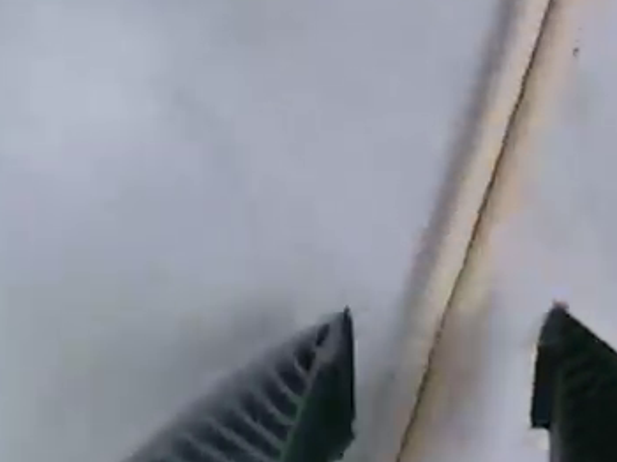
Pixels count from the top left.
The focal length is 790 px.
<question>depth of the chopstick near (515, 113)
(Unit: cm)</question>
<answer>Approximately 14.0 centimetres.</answer>
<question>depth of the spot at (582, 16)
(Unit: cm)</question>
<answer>Approximately 13.3 centimetres.</answer>
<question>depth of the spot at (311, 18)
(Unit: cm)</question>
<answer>Approximately 14.8 centimetres.</answer>
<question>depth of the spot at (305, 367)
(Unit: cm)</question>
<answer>Approximately 11.7 centimetres.</answer>
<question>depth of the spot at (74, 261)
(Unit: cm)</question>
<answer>Approximately 17.1 centimetres.</answer>
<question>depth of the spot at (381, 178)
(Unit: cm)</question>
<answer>Approximately 14.9 centimetres.</answer>
